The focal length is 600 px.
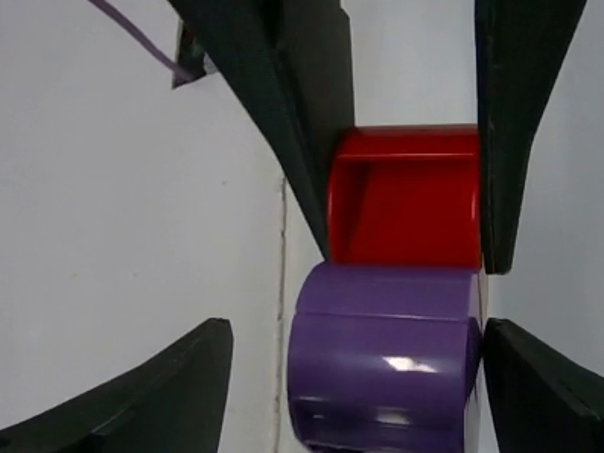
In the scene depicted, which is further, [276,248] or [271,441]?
[276,248]

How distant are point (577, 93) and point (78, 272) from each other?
44.7cm

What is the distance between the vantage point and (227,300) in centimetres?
45.7

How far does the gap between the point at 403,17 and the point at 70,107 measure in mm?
384

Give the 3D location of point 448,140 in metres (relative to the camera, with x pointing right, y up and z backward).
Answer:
(0.031, 0.018, -0.125)

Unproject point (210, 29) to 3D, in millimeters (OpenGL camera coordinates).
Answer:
(-15, 34, -106)

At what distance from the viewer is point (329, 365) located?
105mm

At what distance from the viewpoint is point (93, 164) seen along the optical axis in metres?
0.60

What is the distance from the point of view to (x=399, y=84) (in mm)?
430

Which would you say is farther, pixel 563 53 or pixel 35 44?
pixel 35 44

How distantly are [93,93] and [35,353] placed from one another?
26.4cm

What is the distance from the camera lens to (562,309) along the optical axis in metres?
0.32

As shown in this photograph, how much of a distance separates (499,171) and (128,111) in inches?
20.99

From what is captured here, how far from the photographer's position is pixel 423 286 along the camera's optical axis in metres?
0.11

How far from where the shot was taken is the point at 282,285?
1.430 feet

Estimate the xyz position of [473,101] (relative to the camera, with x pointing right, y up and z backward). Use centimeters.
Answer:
(11.4, 8.3, -39.0)

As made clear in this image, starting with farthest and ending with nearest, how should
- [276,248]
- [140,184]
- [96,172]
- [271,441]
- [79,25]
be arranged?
[79,25] > [96,172] > [140,184] > [276,248] > [271,441]

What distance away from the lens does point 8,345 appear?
1.964 ft

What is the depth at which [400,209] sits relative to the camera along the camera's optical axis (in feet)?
0.42

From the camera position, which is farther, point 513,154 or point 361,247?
point 361,247

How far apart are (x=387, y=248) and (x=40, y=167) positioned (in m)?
0.61

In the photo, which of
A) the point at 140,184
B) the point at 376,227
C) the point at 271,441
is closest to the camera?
the point at 376,227

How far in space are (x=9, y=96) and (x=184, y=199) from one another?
35.5cm
